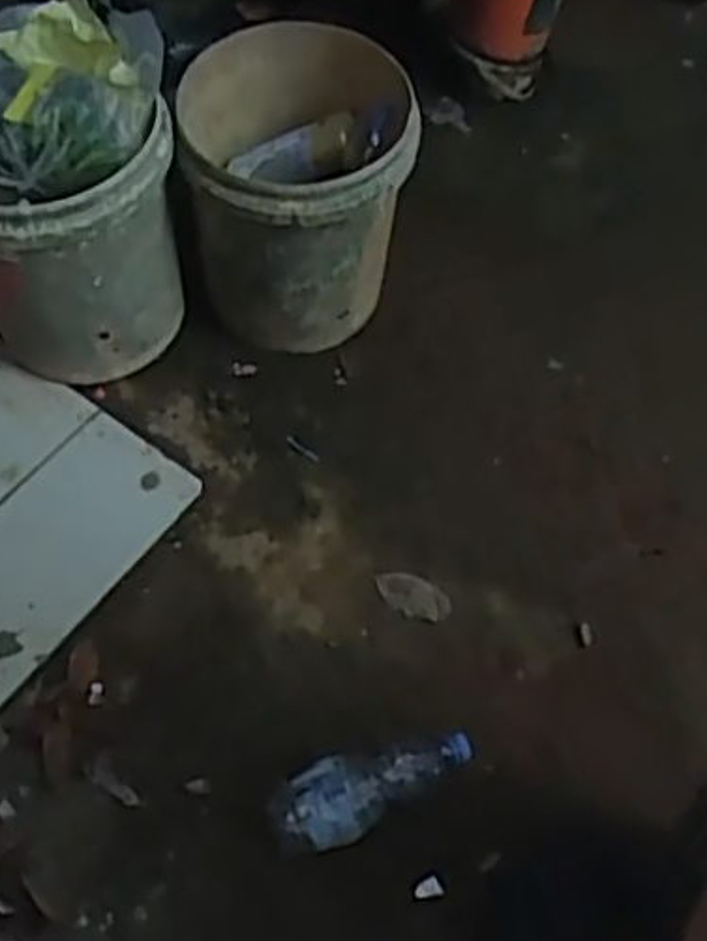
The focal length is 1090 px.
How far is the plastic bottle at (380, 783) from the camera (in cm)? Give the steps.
Endpoints: (282, 847), (464, 734)
Physical size ≈ 23.5 cm
Size in the image = √((464 − 282)² + (847 − 734)²) = 214 px
Depth = focal length × physical size ÷ size in the image = 1090 × 23.5 ÷ 214 = 119.7 cm
